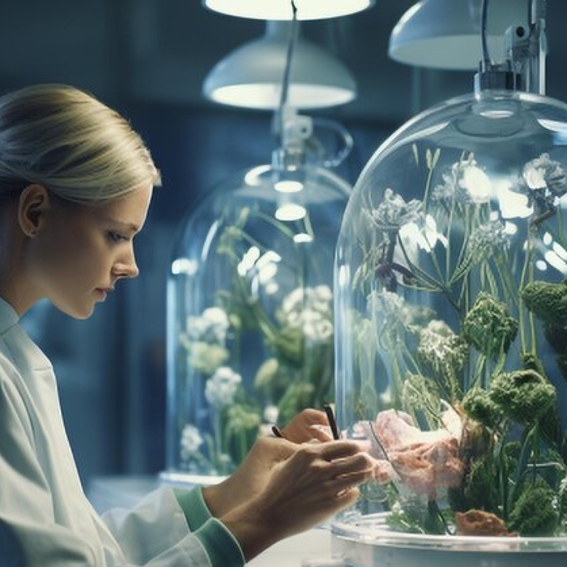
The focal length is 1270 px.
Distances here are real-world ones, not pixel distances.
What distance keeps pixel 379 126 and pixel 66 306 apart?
6.96 ft

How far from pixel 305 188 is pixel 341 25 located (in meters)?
1.06

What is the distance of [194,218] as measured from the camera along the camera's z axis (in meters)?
2.69

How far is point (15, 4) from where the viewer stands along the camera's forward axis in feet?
10.1

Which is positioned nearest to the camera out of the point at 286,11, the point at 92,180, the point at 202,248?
the point at 92,180

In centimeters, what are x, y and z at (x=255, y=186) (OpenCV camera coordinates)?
(-6, -19, 253)

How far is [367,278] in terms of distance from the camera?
61.5 inches

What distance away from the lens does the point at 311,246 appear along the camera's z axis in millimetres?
2457

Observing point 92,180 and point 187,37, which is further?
point 187,37

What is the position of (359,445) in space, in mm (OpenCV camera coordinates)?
(85, 181, 1407)

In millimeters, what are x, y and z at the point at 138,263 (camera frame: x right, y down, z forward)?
(-370, -52, 3235)

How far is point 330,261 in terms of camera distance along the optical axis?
2.47 m

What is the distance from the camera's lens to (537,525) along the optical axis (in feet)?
4.36

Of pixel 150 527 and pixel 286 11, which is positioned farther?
pixel 286 11

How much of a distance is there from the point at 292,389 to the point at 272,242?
289 mm

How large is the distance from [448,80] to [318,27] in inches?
15.4

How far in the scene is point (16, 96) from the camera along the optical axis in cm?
143

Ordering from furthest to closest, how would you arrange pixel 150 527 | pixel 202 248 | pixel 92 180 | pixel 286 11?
pixel 202 248
pixel 286 11
pixel 150 527
pixel 92 180

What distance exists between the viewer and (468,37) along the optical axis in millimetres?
2154

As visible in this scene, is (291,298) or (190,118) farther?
(190,118)

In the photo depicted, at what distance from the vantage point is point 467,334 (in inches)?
55.4

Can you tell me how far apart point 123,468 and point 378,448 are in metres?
1.81

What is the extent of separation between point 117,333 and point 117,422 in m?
0.23
